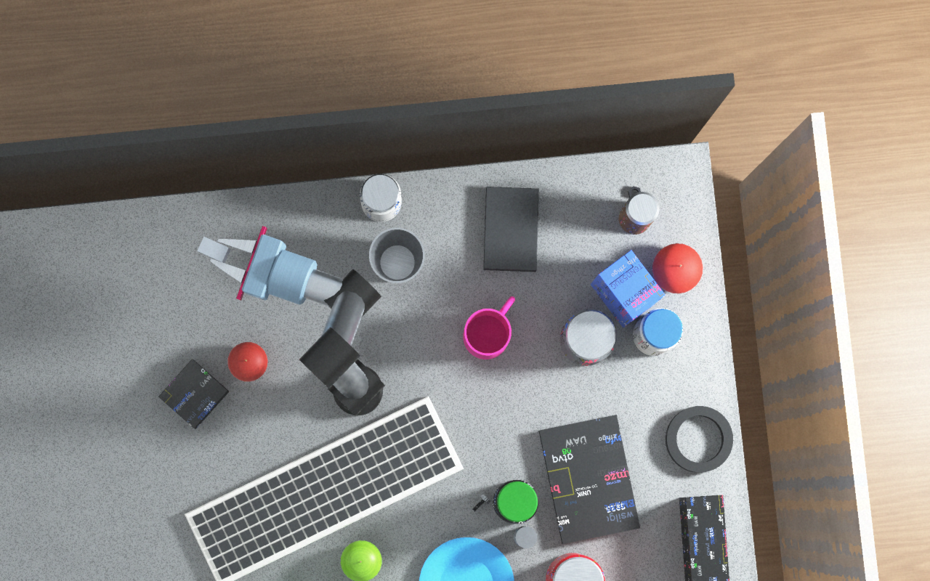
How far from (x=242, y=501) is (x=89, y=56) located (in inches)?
45.79

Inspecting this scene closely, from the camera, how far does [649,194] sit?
3.555m

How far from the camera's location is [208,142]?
136.30 inches

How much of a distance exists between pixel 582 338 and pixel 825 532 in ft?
1.975

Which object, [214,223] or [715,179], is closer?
[214,223]

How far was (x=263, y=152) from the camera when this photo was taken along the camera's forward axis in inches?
141.89

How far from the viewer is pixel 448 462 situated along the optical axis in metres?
3.623

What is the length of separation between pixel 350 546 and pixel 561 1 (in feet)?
4.361

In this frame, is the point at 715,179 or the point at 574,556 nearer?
the point at 574,556

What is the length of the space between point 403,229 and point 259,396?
365 mm

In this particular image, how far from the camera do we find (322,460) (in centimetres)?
362.2

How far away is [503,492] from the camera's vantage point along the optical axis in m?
3.502

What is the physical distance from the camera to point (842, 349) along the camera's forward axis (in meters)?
3.543

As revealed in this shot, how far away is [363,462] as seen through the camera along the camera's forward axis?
3623mm

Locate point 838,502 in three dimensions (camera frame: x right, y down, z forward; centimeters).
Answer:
(60.9, 34.6, 367.7)

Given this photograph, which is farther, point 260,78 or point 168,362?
point 260,78

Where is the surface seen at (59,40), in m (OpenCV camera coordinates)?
(-0.788, -0.486, 4.377)
